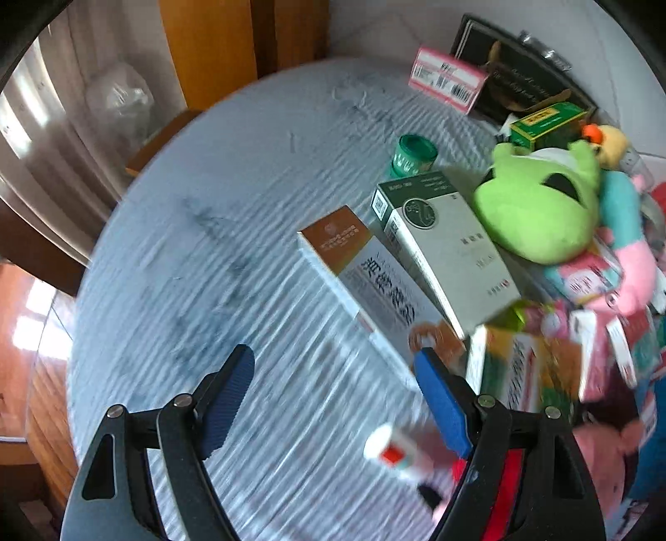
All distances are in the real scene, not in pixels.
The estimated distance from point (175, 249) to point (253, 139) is 15.3 centimetres.
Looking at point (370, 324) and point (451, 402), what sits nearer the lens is point (451, 402).
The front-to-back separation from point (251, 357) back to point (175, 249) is 9.0 centimetres.
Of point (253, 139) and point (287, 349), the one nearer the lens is point (287, 349).
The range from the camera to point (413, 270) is 18.9 centimetres.
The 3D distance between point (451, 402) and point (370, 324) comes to 9.4 centimetres.
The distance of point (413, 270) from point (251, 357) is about 13.3 centimetres.
